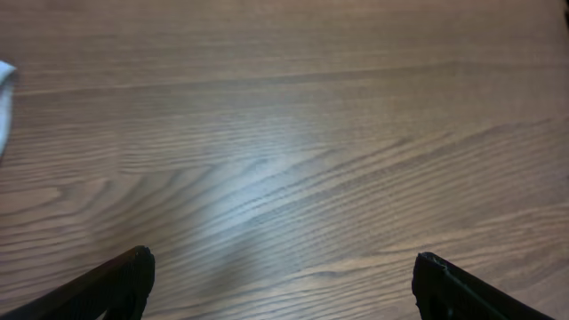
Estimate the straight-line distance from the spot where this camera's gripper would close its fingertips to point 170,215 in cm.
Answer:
20.4

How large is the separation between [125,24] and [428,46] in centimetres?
38.0

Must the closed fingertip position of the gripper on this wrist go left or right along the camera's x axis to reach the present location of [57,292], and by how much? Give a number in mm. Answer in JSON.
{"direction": "left", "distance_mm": 49}

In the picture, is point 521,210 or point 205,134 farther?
point 521,210

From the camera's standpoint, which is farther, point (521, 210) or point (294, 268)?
point (521, 210)

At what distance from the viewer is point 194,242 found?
0.27 meters

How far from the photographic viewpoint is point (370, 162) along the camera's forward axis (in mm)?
337

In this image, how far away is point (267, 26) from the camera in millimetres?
338

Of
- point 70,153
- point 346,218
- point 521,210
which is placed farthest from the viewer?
point 521,210

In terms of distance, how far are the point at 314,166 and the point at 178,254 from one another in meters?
0.16

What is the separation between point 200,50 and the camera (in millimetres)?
310

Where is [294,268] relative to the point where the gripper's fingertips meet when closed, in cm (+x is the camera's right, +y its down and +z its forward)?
(1.0, 7.4, 19.3)

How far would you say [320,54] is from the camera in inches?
13.75

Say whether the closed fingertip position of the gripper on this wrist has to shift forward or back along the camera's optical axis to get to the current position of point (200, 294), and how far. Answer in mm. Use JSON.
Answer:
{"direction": "forward", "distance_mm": 166}

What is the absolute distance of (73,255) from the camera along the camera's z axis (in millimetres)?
242

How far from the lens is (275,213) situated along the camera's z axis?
0.29 m

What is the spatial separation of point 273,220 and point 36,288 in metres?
0.20

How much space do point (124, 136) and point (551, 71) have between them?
0.62 metres

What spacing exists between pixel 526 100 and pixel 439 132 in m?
0.18

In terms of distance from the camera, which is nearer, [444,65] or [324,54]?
[324,54]

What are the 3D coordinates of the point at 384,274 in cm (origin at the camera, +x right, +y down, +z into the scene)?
(10.8, 12.3, 31.3)

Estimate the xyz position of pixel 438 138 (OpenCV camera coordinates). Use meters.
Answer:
(0.198, -0.029, 0.371)

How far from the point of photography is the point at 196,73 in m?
0.30

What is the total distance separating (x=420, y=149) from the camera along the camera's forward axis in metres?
0.36

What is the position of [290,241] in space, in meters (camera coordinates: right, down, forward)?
(0.005, 0.082, 0.293)

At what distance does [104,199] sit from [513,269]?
472mm

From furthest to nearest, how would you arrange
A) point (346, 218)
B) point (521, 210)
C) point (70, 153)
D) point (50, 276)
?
1. point (521, 210)
2. point (346, 218)
3. point (70, 153)
4. point (50, 276)
